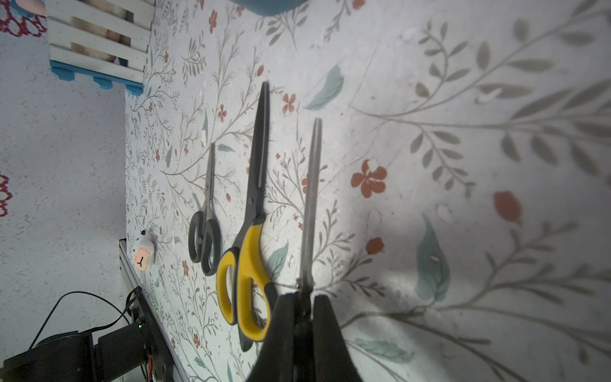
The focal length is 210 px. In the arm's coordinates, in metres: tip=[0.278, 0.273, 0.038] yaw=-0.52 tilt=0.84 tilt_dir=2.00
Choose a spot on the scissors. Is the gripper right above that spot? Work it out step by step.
Scissors: at (242, 256)
Where the gripper would land: (337, 287)
Error right in the picture ~ -0.070 m
Error up in the picture ~ 0.002 m
Picture right, in the arm's axes = (cos(yaw), sin(yaw)) = (cos(-0.52), sin(-0.52)) = (0.868, -0.497)
Picture up, in the arm's axes = (-sin(yaw), cos(yaw)) = (0.497, 0.868)
Move = error right * picture right + error up * picture up = -0.070 * (0.868, -0.497) + 0.002 * (0.497, 0.868) = (-0.060, 0.037) m
Goal = tip + move = (0.278, 0.273) + (-0.060, 0.037) = (0.218, 0.310) m
Distance to move = sqrt((-0.060)**2 + 0.037**2) = 0.070 m
Lined up (within 0.02 m)? 0.070 >= 0.02, so no
